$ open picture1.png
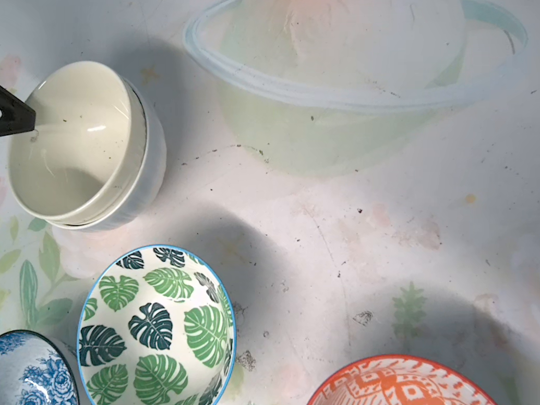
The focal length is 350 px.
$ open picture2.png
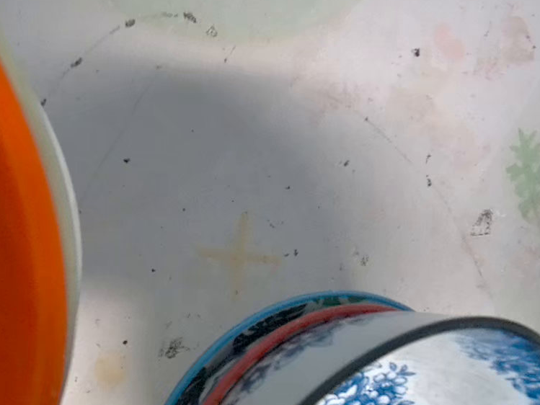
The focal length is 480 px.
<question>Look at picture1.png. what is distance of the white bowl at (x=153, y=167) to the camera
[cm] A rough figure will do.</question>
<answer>around 26 centimeters</answer>
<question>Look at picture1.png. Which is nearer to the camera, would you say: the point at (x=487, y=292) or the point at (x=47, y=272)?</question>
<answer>the point at (x=487, y=292)</answer>
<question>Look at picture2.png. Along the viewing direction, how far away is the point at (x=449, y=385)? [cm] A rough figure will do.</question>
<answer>around 15 centimeters</answer>
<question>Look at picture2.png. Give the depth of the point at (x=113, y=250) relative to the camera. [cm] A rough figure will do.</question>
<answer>around 17 centimeters</answer>
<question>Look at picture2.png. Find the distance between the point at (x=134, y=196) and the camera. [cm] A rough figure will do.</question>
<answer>around 17 centimeters</answer>
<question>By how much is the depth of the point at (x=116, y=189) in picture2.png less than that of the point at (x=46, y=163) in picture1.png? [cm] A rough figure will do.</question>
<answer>11 centimeters</answer>
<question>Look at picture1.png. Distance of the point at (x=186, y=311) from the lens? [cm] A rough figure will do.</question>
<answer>around 27 centimeters</answer>
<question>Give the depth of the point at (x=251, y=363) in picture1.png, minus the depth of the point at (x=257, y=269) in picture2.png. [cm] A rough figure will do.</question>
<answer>7 centimeters</answer>
